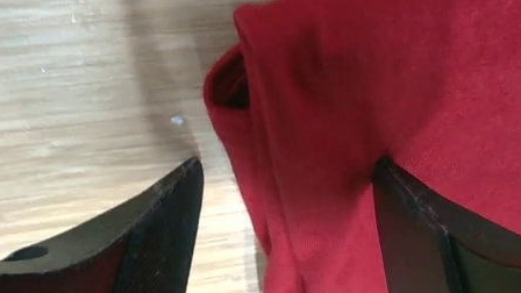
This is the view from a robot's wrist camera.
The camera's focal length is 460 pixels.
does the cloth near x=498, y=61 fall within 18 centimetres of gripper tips yes
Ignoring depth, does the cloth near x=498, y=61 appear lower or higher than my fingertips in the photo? higher
